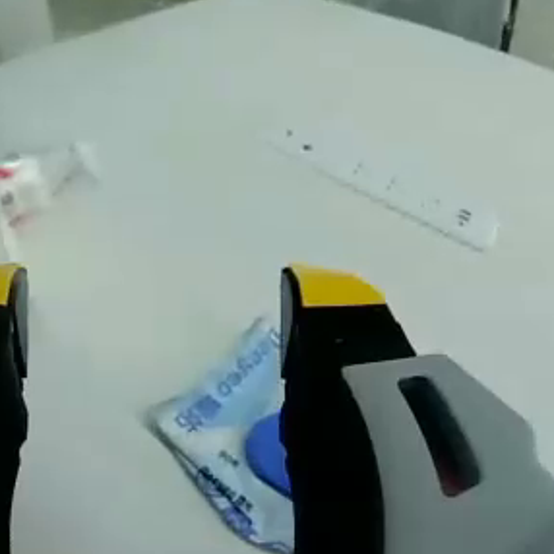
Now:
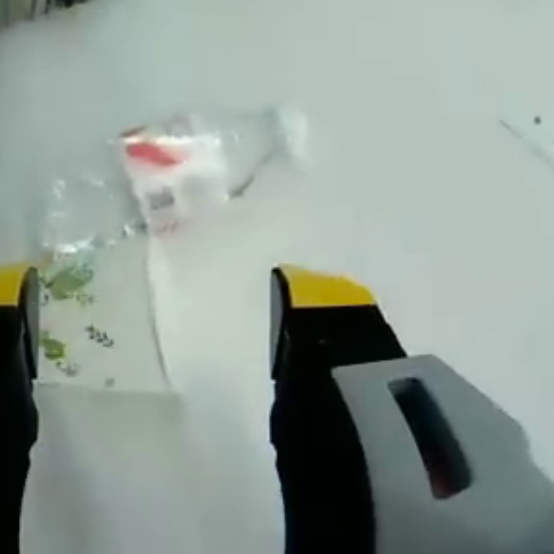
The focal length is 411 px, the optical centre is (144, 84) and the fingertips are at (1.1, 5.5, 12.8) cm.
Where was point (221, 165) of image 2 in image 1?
[50, 197]
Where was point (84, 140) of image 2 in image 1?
out of view
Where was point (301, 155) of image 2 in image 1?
[102, 181]
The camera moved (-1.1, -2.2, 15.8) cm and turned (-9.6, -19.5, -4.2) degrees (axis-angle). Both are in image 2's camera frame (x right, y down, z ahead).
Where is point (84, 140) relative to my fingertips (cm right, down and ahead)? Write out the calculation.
Same point in image 1: out of view, so can't triangulate
Depth by eye ≈ 32.2 cm
Right of the camera = (x - centre x) · depth / focal length = (84 - 144) · 32.2 / 411 = -4.7 cm
Down from the camera = (y - centre y) · depth / focal length = (140 - 84) · 32.2 / 411 = 4.4 cm
Offset = (right, down, depth) - fingertips = (-4.7, 4.4, 32.2) - (1.1, 5.5, 12.8) = (-5.8, -1.1, 19.4) cm
Would the fingertips close on that exact spot? no
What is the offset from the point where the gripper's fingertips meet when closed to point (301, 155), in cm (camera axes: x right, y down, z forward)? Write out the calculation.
Same point in image 1: (102, 181)
Lens distortion: too large to triangulate
Depth by eye ≈ 26.8 cm
Right of the camera ≈ 10.9 cm
Down from the camera ≈ 4.9 cm
Offset = (right, down, depth) - fingertips = (10.9, 4.9, 26.8) - (1.1, 5.5, 12.8) = (9.8, -0.6, 14.0) cm
Would the fingertips close on that exact spot? no
